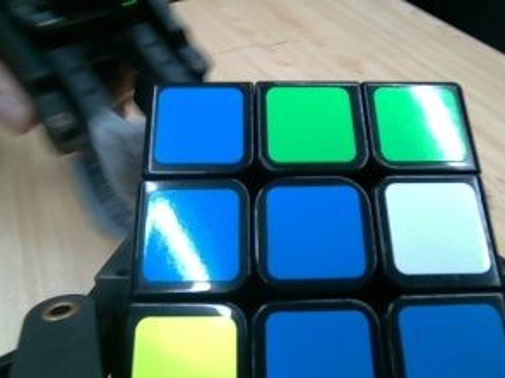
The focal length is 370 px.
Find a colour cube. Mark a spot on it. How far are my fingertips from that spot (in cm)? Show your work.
Where the fingertips would meet: at (288, 233), depth ≈ 11.2 cm
Colour cube: at (319, 296), depth ≈ 6.9 cm
Ahead = object depth - fingertip depth = 6.9 - 11.2 = -4.3 cm
Right of the fingertips ≈ 0.2 cm
Down from the fingertips ≈ 0.9 cm
Straight-line distance = √(ahead² + right² + down²) = √((-4.3)² + 0.2² + 0.9²) = 4.4 cm
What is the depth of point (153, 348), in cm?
6.5
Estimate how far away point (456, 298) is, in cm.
6.7
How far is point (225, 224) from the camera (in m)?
0.07
